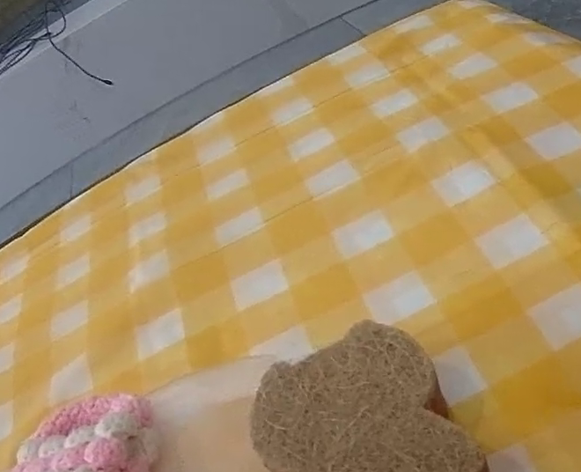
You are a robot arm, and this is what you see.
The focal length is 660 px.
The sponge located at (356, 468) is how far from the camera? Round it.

21 cm

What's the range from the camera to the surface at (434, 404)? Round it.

22 cm

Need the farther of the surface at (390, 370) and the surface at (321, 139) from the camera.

The surface at (321, 139)

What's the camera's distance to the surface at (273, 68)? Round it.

149 cm

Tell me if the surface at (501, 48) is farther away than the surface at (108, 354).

Yep

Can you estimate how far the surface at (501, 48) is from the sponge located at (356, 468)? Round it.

31 cm

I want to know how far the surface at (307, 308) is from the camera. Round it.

31 cm

